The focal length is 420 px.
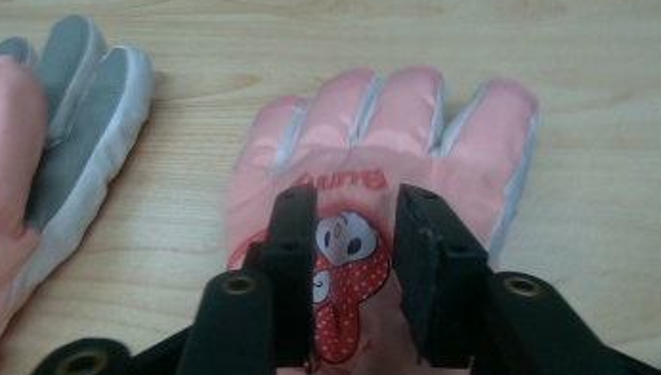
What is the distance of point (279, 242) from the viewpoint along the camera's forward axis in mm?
77

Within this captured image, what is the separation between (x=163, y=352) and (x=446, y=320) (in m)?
0.049

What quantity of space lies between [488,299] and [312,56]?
0.585ft

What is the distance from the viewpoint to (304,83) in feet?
0.693

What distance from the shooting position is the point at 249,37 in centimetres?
22.9

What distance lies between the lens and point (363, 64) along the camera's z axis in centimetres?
21.7

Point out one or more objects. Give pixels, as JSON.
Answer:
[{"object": "pink glove", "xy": [388, 165]}]

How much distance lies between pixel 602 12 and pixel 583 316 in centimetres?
17.5

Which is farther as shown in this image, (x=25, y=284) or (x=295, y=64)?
(x=295, y=64)

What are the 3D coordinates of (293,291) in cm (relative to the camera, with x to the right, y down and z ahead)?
(-0.7, 1.9, 7.5)

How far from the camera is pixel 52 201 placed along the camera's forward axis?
15.0 cm

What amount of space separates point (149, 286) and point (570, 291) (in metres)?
0.161

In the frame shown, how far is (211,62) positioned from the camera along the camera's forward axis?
22.0cm

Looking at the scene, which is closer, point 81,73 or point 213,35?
point 81,73

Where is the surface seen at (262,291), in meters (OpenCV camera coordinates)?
(-0.011, 0.017, 0.068)

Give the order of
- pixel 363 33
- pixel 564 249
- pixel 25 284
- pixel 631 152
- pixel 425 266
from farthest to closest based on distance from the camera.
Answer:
pixel 363 33 > pixel 631 152 > pixel 564 249 > pixel 25 284 > pixel 425 266

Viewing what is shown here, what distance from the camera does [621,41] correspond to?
0.224 m

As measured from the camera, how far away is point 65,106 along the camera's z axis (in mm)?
171
